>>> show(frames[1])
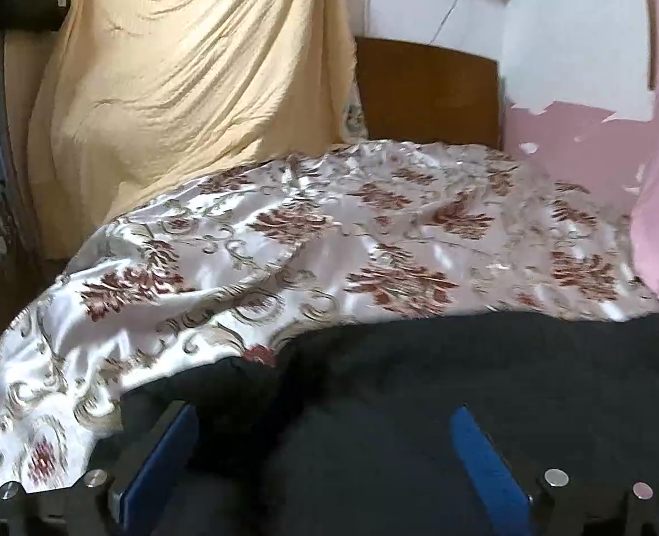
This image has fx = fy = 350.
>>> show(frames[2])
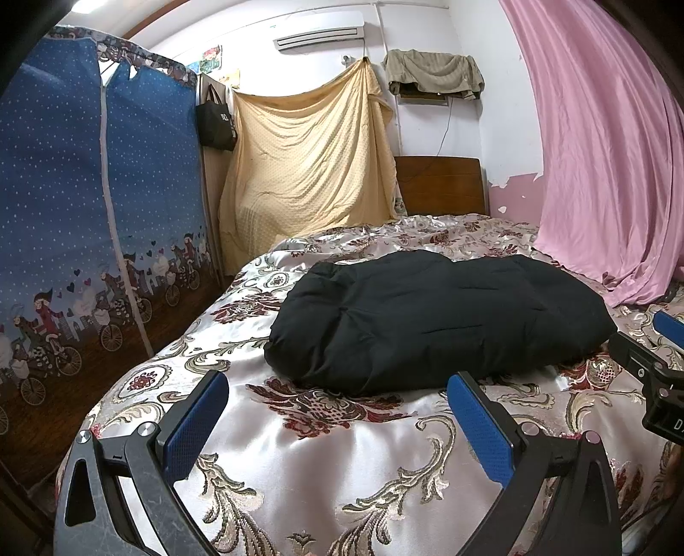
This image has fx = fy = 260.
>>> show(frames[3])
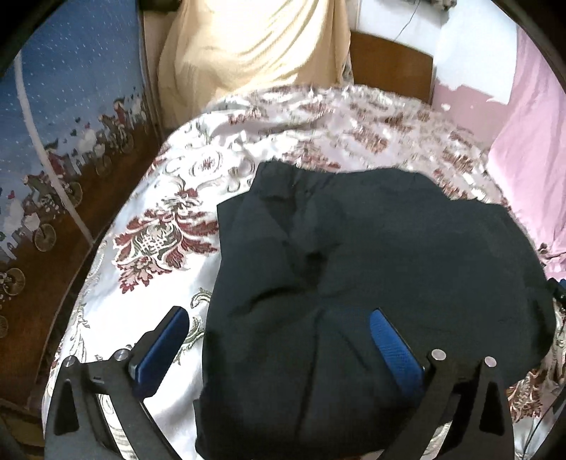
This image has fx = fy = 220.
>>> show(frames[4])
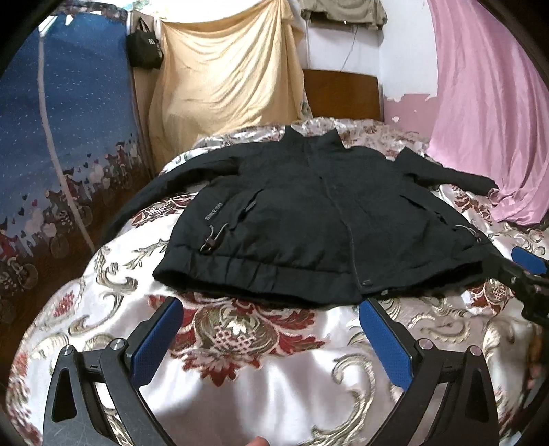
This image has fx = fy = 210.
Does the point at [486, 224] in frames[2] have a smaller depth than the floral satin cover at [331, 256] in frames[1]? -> No.
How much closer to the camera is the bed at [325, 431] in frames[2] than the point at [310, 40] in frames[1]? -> 93.6 cm.
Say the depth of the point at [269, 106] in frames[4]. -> 126.4 cm.
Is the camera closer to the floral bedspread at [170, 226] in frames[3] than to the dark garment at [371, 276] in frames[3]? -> No.
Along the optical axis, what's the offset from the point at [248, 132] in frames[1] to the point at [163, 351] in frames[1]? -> -60.5 cm.
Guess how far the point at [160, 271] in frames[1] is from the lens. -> 40.9 cm.
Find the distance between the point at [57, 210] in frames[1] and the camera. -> 87.2 cm.
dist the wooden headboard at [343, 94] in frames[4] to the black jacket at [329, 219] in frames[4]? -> 183.2 cm.
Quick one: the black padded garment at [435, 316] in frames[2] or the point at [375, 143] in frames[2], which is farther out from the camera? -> The point at [375, 143] in frames[2].
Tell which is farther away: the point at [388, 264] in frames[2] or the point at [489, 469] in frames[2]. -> The point at [388, 264] in frames[2].
